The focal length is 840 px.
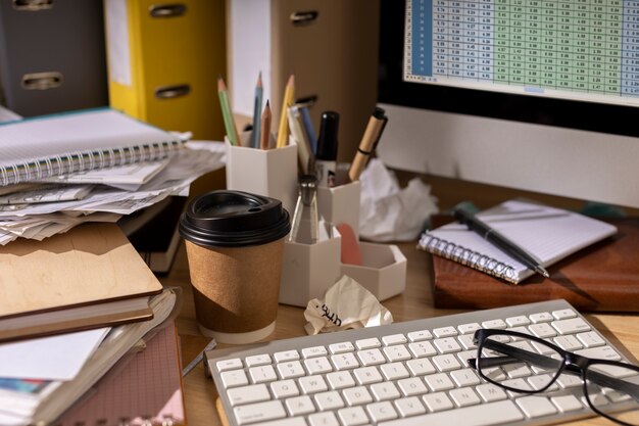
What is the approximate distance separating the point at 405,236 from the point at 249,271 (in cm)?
30

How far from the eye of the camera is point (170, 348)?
642mm

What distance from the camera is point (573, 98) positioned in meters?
0.83

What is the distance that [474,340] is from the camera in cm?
66

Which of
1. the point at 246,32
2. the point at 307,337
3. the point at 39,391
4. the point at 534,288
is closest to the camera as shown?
the point at 39,391

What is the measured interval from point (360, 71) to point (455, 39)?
213 millimetres

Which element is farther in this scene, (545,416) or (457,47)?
(457,47)

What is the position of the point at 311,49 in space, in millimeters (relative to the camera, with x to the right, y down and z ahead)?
(-9, -190, 974)

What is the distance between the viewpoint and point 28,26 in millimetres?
991

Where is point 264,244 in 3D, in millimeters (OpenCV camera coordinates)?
(-44, 26, 679)

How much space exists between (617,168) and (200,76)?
1.66 ft

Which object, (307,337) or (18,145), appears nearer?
(307,337)

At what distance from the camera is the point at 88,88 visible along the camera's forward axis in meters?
1.07

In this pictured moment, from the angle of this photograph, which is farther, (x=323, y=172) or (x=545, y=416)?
(x=323, y=172)

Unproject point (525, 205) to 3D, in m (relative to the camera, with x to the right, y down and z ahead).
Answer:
(0.23, -0.01, 0.94)

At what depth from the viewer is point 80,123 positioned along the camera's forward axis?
0.93 meters

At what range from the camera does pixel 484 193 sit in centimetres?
110

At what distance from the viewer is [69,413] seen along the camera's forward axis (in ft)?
1.82

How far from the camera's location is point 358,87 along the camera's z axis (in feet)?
3.49

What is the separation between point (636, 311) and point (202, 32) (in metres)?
0.59

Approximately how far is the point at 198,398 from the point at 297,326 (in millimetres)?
146

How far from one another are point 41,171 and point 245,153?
7.5 inches

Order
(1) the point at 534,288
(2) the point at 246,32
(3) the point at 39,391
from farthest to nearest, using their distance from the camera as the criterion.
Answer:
1. (2) the point at 246,32
2. (1) the point at 534,288
3. (3) the point at 39,391
